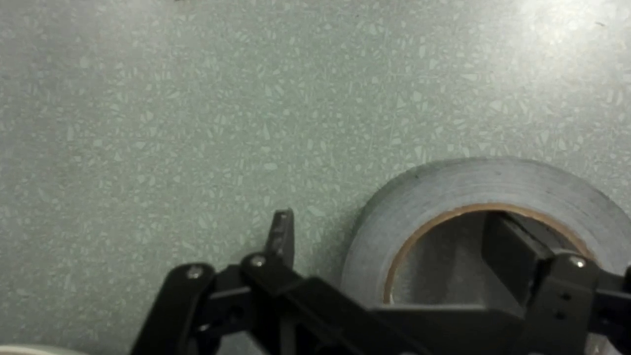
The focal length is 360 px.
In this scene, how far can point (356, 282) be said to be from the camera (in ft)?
0.513

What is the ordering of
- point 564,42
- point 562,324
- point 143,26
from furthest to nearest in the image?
1. point 143,26
2. point 564,42
3. point 562,324

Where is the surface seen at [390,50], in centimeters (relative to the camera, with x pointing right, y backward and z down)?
(4.0, -19.7, -7.0)

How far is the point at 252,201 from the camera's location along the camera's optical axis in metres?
0.212

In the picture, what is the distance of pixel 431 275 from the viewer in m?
0.198

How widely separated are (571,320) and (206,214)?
182 millimetres

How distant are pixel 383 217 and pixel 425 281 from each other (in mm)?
68

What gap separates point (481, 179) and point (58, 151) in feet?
0.797

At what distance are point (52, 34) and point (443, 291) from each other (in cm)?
28.0

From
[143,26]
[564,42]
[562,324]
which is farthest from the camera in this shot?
[143,26]

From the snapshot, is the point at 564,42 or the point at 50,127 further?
the point at 50,127

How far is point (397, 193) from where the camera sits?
0.156 meters

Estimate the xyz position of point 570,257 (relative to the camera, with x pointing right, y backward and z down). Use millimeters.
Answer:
(81, -115, 25)

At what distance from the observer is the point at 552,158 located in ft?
0.618

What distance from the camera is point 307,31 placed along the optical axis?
0.203 meters

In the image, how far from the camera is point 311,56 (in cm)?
20.3

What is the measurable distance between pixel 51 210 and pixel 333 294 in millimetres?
222

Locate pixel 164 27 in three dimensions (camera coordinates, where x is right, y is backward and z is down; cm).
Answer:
(-9.0, -21.4, -9.0)

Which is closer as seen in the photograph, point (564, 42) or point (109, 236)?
point (564, 42)

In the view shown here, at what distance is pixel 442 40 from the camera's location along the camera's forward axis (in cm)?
19.3

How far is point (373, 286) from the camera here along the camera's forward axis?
15.4 cm

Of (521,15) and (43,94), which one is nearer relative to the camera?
(521,15)
